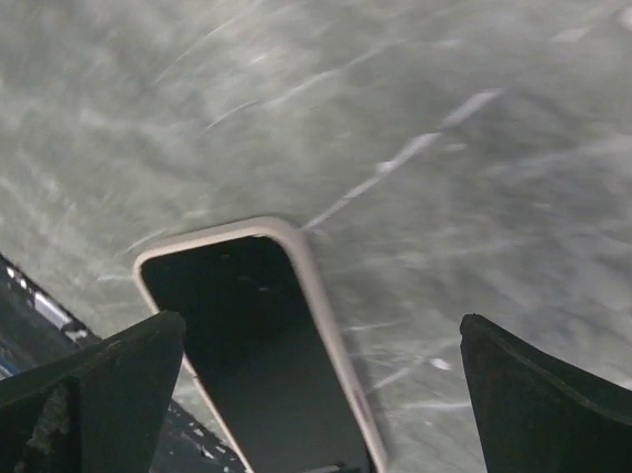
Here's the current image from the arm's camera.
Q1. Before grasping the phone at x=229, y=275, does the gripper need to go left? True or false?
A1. True.

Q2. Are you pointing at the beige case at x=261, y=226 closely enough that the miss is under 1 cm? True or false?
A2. False.

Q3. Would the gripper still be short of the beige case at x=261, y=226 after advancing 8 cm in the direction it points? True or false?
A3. False.

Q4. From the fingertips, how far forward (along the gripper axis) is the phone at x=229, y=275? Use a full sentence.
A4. Projected onto the approach axis, the distance from the fingertips to the phone at x=229, y=275 comes to 3.8 cm.

